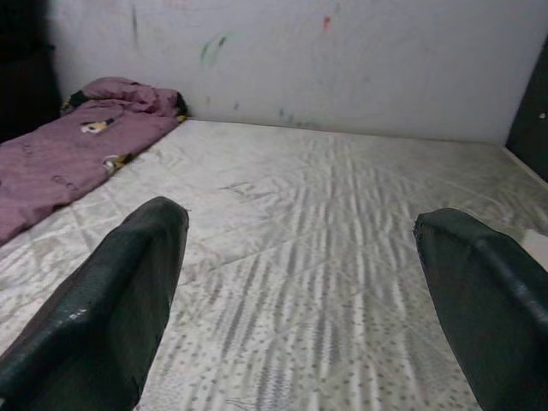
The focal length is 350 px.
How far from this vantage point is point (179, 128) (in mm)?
1343

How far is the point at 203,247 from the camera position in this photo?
0.736 m

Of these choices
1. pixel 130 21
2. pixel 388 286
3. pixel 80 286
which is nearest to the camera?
pixel 80 286

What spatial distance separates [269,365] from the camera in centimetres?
50.5

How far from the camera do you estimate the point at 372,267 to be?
69.4 cm

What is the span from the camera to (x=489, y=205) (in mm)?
912

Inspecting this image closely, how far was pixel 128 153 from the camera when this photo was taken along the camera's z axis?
3.582 feet

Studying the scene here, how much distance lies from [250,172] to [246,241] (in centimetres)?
33.5

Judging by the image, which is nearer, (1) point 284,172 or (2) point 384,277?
(2) point 384,277

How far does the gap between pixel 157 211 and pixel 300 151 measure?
3.660 feet

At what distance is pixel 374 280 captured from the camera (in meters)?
0.663

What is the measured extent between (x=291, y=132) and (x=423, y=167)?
0.495 meters

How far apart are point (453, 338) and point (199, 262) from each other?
0.642 metres

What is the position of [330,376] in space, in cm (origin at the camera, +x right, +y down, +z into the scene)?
(8.0, 24.5, 49.4)

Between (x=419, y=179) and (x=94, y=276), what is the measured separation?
1.071 metres

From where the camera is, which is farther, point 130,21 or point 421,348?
point 130,21

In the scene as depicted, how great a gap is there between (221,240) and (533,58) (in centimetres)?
115.8

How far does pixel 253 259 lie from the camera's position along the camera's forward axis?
2.308ft

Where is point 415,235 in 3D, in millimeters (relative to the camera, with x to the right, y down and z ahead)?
(45, 10, 109)

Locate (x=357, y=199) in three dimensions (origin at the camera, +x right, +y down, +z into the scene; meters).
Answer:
(0.221, -0.008, 0.920)

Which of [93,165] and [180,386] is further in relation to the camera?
[93,165]

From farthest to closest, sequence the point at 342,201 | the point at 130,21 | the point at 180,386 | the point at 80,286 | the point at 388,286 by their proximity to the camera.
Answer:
the point at 130,21 > the point at 342,201 > the point at 388,286 > the point at 180,386 > the point at 80,286

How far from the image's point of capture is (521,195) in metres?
0.959
